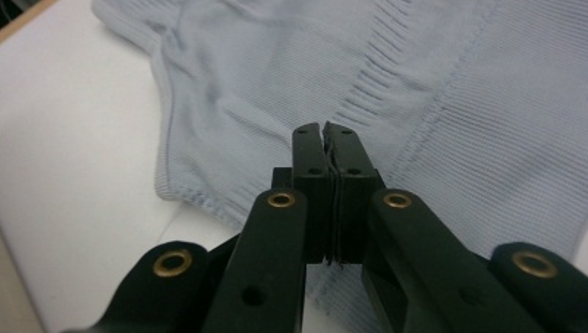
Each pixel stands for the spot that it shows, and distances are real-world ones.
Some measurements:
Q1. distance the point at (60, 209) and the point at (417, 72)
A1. About 18 centimeters.

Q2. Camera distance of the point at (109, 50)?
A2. About 23 centimeters.

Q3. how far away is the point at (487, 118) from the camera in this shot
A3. About 11 centimeters.

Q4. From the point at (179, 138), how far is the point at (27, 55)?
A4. About 22 centimeters.

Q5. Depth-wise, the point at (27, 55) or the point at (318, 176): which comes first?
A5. The point at (318, 176).

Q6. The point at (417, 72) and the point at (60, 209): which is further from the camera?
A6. The point at (60, 209).

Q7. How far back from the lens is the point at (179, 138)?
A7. About 14 centimeters.

